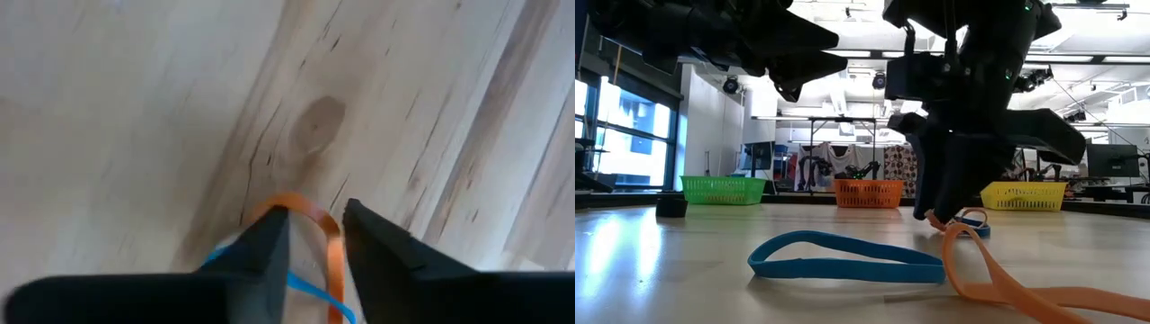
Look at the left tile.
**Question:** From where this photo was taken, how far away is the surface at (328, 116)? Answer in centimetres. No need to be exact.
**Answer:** ~12 cm.

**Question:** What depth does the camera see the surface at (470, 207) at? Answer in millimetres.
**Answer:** ~134 mm.

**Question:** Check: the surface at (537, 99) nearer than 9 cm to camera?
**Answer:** No.

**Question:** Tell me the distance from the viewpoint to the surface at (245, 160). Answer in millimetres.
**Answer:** ~110 mm.

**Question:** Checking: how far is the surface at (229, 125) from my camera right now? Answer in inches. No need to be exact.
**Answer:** ~4 in.

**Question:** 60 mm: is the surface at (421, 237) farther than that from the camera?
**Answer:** Yes.

